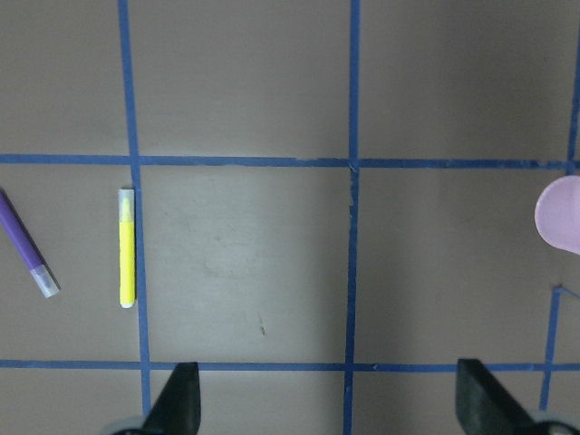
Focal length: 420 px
Input: Along the viewing direction, how far away is pixel column 265, row 321? Tell me briefly.
Output: The z-distance from the camera to pixel column 265, row 321 is 49.1 centimeters.
Input: I'd like the distance from the camera to pixel column 282, row 144. Tell me briefly.
Output: In camera coordinates, pixel column 282, row 144 has a depth of 45.9 centimeters.
Input: Range to pixel column 291, row 78? Tell me briefly.
Output: The depth of pixel column 291, row 78 is 44.8 centimeters.
Input: So how far away from us is pixel column 66, row 139 in this picture? Tell me briefly.
Output: From the lens, pixel column 66, row 139 is about 45.4 centimeters away.
